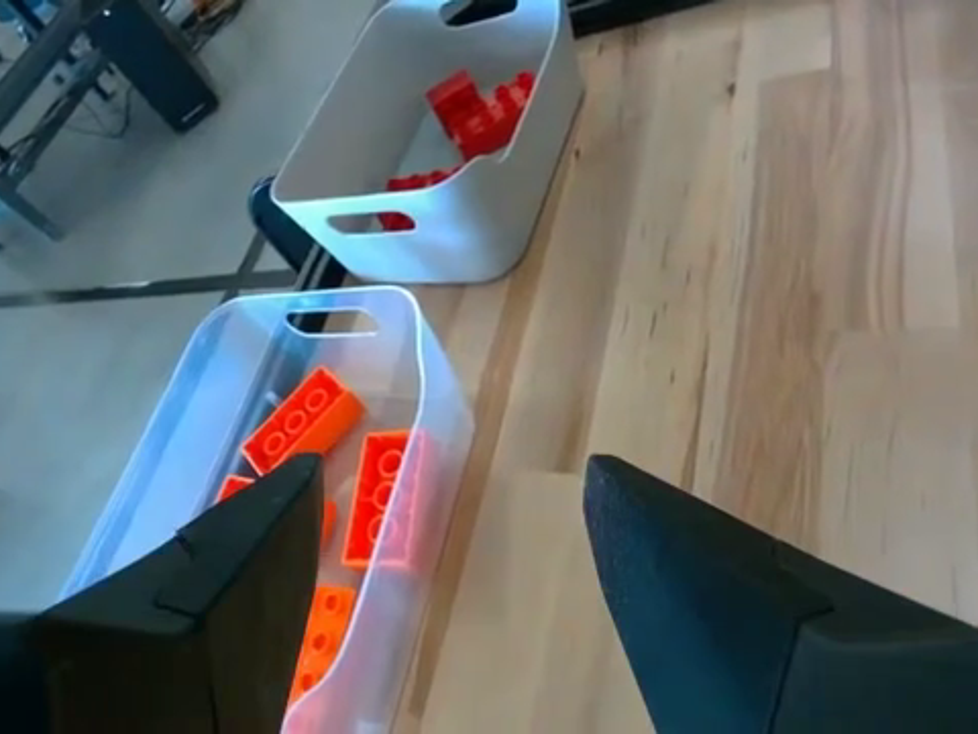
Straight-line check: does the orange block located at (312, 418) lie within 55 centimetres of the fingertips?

Yep.

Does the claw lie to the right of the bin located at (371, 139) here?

Yep.

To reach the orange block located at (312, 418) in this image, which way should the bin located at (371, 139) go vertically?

Down.

